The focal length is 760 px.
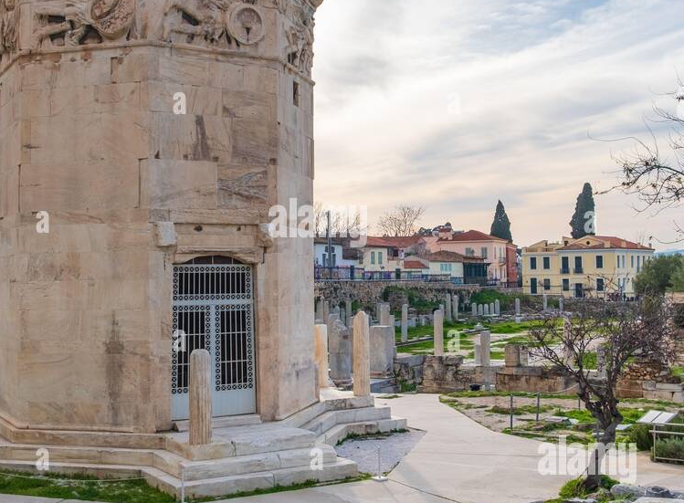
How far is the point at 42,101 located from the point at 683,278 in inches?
1678

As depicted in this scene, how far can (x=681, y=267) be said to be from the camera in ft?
160

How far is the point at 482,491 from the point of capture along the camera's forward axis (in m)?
11.3

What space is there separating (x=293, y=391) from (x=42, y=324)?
14.8 feet

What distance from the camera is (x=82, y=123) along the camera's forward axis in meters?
12.6

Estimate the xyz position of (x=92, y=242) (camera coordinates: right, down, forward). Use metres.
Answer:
(-4.11, -0.15, 12.37)

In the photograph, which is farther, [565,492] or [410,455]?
[410,455]

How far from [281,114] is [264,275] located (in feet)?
9.48

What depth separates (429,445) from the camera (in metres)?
14.6

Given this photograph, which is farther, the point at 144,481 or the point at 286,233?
the point at 286,233

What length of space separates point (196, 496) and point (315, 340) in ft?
22.5

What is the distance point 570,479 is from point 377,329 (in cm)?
1593

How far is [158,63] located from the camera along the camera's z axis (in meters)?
12.5

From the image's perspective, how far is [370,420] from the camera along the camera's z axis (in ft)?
51.0

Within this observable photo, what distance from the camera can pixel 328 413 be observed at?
14980 mm

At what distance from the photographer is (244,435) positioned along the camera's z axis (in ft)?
39.3

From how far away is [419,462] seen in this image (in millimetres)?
13132

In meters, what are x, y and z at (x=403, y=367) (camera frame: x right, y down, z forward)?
(2.18, 4.16, 27.20)

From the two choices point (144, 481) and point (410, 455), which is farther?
point (410, 455)

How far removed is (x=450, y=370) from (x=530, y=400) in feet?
13.0

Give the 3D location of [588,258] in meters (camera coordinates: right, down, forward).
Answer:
(23.65, 0.73, 73.81)
